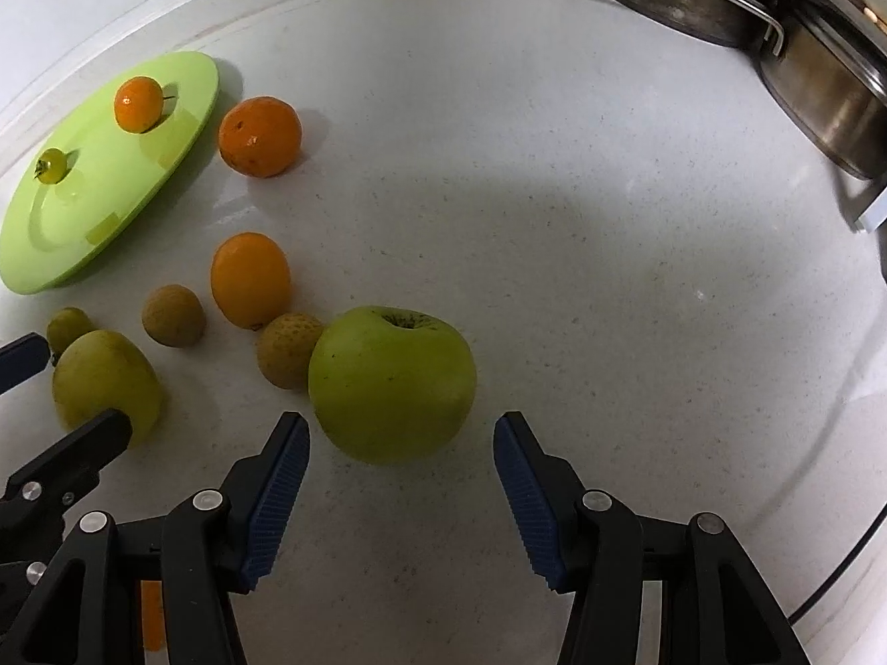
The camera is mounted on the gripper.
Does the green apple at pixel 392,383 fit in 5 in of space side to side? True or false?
True

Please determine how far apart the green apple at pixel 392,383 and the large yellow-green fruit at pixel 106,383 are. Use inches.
4.1 in

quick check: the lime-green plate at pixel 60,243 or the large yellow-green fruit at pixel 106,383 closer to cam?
The large yellow-green fruit

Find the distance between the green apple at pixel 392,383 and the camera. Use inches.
4.1 in

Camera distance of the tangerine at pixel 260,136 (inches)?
6.8 in

